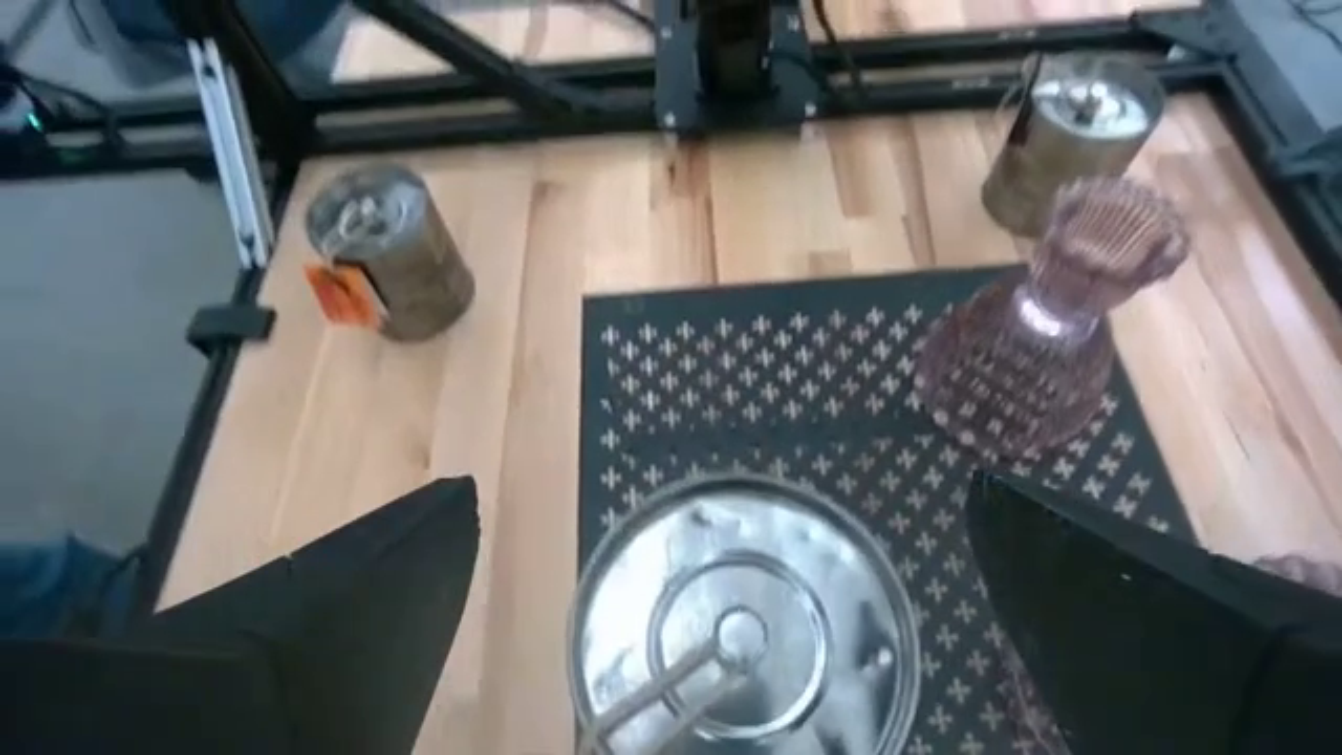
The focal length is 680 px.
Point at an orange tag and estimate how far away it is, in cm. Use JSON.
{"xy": [347, 296], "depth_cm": 41.3}
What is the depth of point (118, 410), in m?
1.475
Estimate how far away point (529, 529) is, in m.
0.395
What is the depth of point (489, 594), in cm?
37.9
